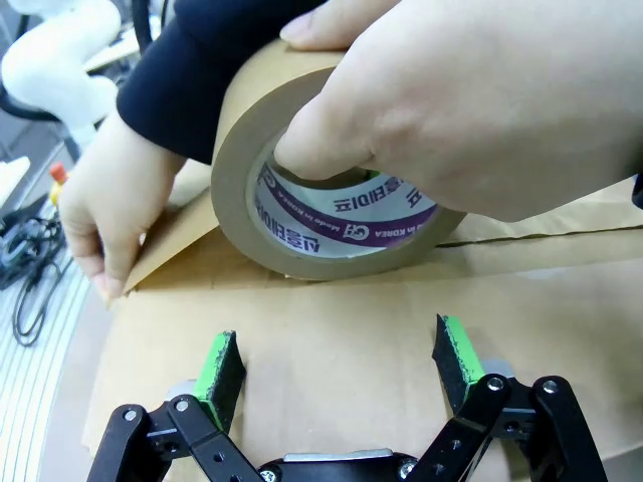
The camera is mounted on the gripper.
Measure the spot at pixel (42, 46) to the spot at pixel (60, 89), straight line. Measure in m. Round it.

Approximately 0.08 m.

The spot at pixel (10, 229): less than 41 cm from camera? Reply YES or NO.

NO

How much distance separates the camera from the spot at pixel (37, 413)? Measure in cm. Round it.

Close to 38 cm.

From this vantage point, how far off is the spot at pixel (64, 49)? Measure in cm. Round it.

Approximately 37 cm.

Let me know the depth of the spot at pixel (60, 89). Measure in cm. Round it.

40 cm, roughly.

